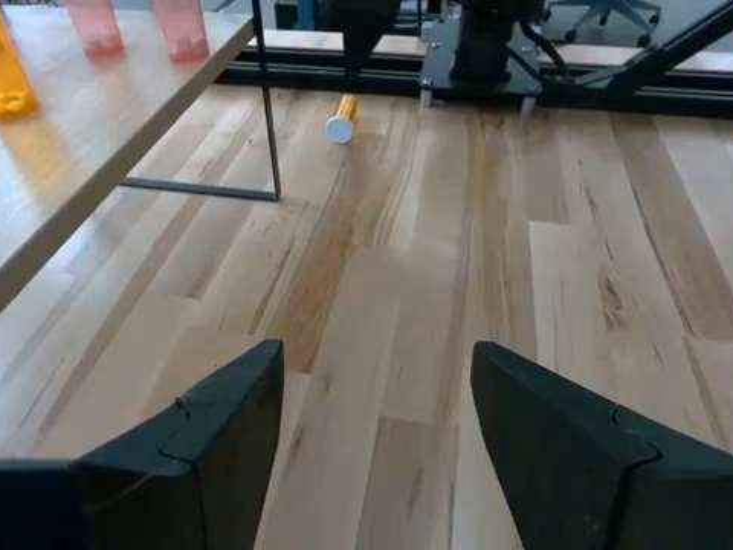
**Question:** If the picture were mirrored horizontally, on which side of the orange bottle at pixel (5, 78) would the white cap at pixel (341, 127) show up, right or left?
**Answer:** left

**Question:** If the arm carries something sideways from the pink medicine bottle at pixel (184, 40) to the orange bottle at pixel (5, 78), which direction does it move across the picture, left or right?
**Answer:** left

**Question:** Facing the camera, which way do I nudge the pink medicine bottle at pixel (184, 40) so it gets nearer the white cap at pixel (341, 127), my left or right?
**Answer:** left

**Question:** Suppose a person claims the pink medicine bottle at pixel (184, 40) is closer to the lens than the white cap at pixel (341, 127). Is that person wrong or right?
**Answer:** right

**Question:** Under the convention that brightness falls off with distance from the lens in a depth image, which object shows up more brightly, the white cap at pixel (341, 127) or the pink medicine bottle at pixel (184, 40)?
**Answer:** the pink medicine bottle

